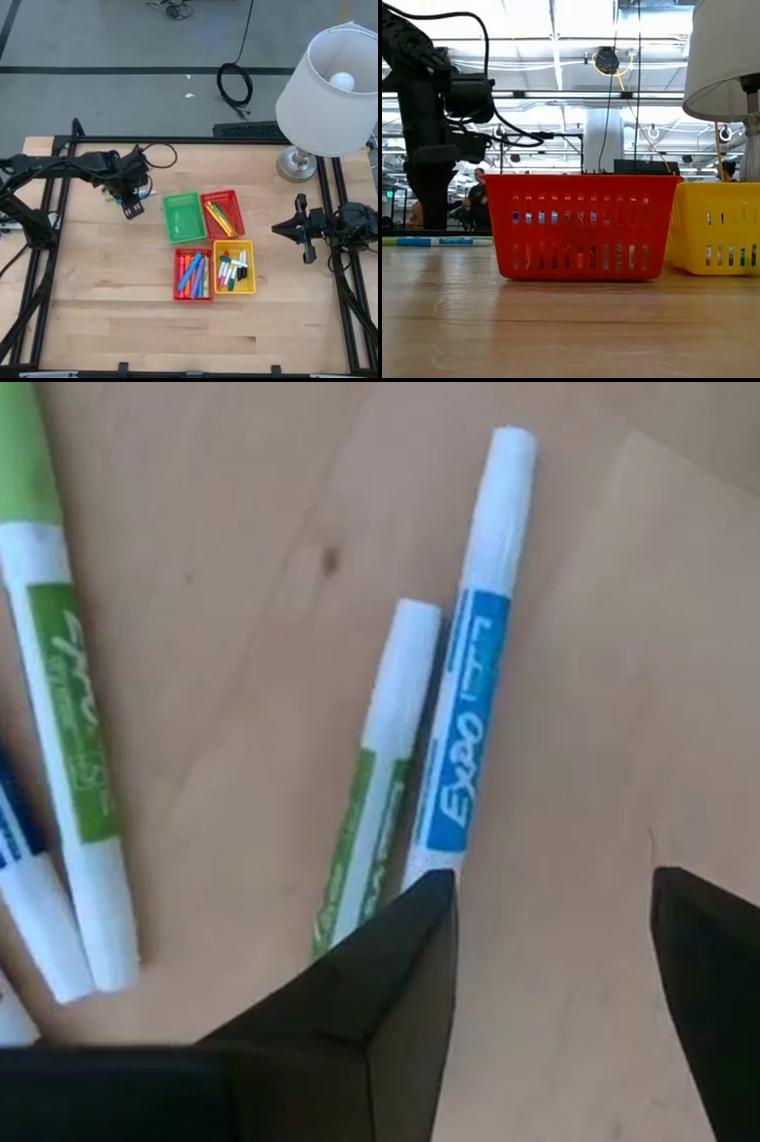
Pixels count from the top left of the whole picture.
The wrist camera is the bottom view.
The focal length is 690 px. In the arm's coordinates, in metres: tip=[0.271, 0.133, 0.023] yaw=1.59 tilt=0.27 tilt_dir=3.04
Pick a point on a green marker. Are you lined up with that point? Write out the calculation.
Green marker: pixel (367, 787)
Going straight down, the gripper lands at: (532, 861)
Error right in the picture ≈ -0.030 m
Error up in the picture ≈ 0.015 m
Picture right, in the arm's axes = (cos(yaw), sin(yaw)) = (cos(1.59), sin(1.59)) = (-0.019, 1.000)
Picture up, in the arm's axes = (-sin(yaw), cos(yaw)) = (-1.000, -0.019)
Move = error right × picture right + error up × picture up = -0.030 × (-0.019, 1.000) + 0.015 × (-1.000, -0.019) = (-0.014, -0.030) m
Goal = tip + move = (0.271, 0.133) + (-0.014, -0.030) = (0.257, 0.103) m
Distance to move = √((-0.014)² + (-0.030)²) = 0.033 m
Lined up (within 0.02 m)? 0.033 ≥ 0.02, so no
